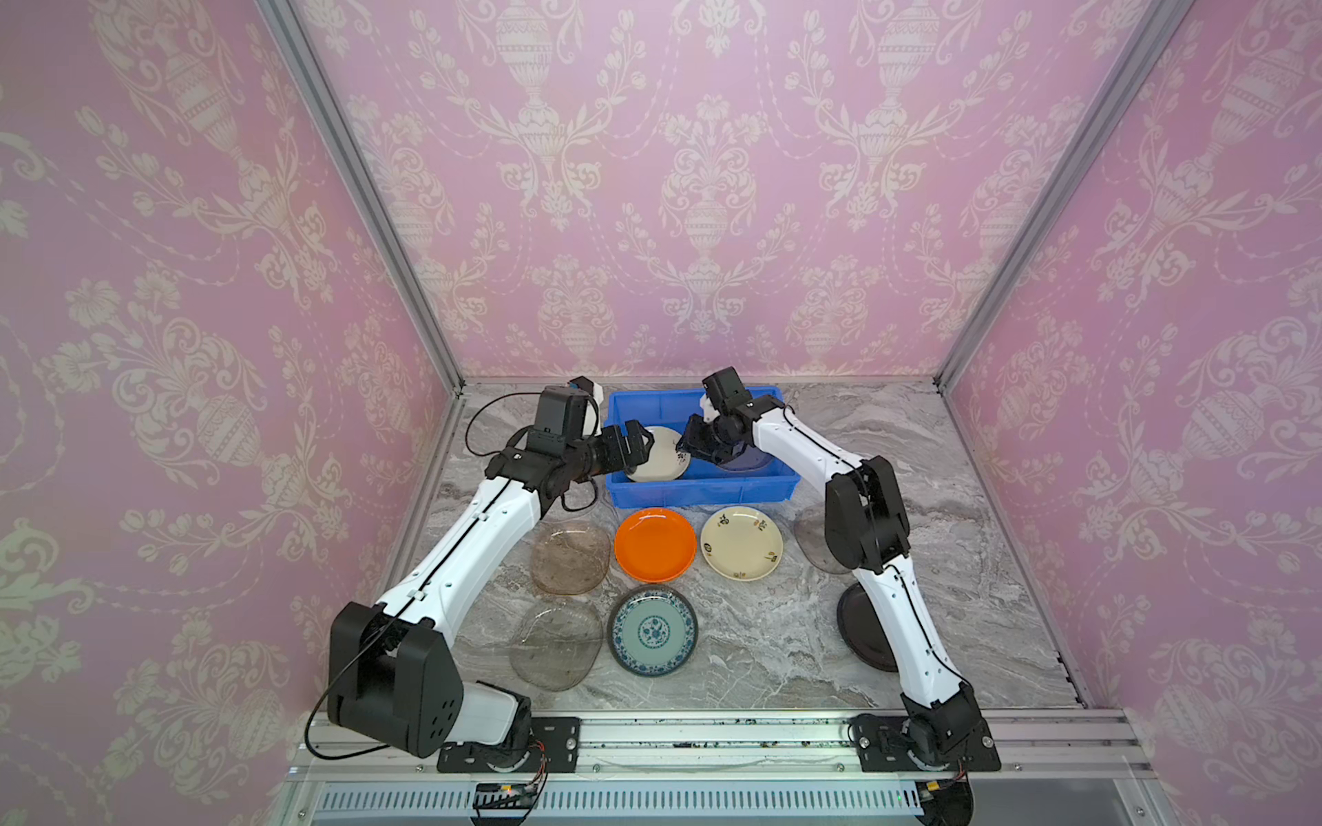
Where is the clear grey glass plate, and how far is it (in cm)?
(552, 645), 84.8 cm
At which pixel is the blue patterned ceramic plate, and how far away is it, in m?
(653, 631), 0.858 m
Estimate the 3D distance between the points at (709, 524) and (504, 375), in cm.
65.2
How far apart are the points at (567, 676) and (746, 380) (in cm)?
76.4
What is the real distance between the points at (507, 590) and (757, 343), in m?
0.745
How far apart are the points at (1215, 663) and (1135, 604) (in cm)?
11.8
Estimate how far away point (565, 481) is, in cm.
62.2
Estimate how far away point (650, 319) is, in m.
1.131
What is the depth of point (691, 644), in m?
0.838
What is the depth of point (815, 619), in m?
0.874
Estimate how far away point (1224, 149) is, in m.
0.649
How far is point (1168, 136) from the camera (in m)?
0.717
